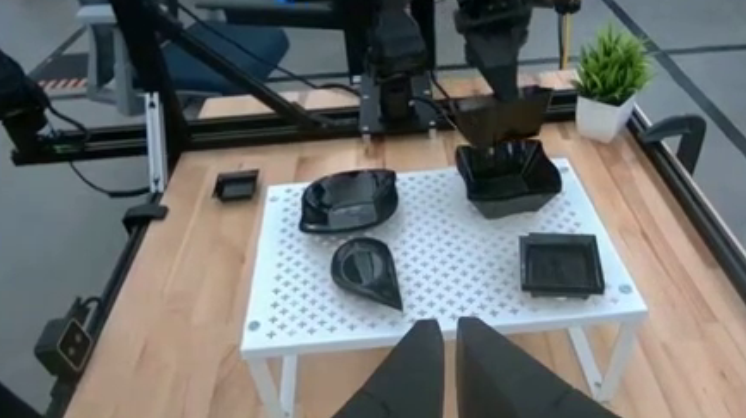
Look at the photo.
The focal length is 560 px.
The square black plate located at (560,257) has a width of 64 mm.
